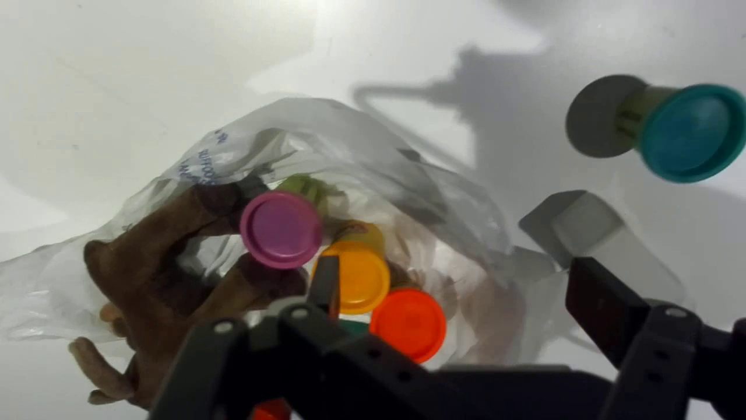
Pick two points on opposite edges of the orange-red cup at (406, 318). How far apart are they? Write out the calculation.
Physical span ≈ 4.8 cm
Edge pixels: (382, 302), (443, 342)
Span in the image = √((443 - 382)² + (342 - 302)²) = 73 px
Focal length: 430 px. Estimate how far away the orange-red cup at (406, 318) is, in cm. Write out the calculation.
Distance = focal length · physical span / span in the image = 430 · 4.8 / 73 = 28.3 cm
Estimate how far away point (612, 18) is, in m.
0.251
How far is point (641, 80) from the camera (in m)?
0.264
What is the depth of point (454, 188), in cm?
27.6
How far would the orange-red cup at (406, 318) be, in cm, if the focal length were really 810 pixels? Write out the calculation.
Distance = focal length · physical span / span in the image = 810 · 4.8 / 73 = 53.3 cm
